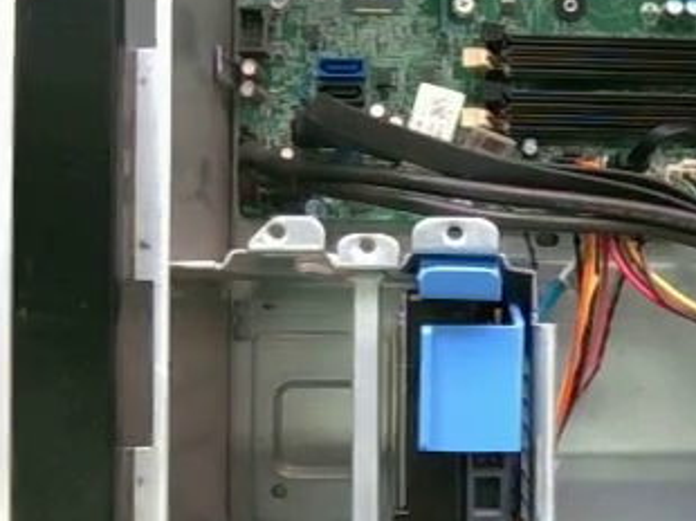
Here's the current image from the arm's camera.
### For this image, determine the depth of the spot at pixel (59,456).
17.1cm

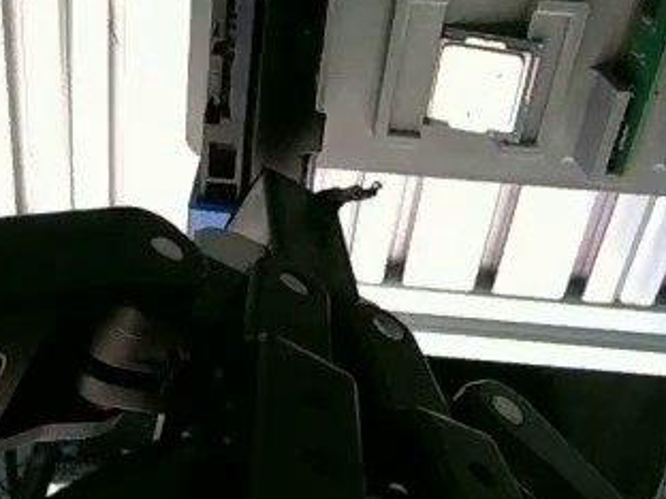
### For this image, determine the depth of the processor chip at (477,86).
31.4cm

